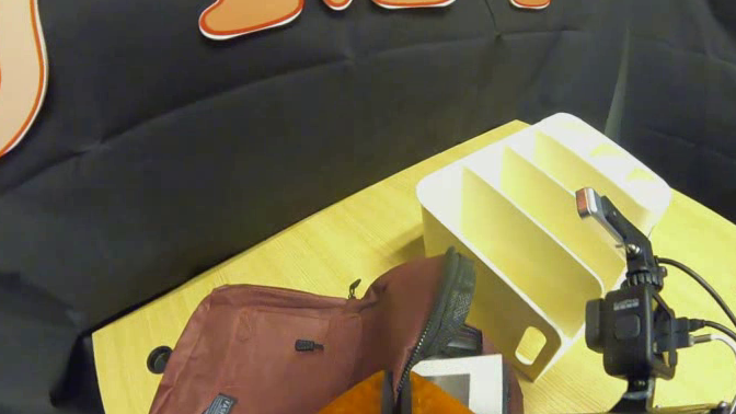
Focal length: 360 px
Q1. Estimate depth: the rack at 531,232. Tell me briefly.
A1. 36.9 cm.

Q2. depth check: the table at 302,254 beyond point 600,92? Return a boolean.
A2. False

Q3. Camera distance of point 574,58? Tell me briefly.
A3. It's 65.6 cm away.

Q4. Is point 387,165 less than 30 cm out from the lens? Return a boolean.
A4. False

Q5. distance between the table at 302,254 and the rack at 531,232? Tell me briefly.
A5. Estimated: 33.9 cm.

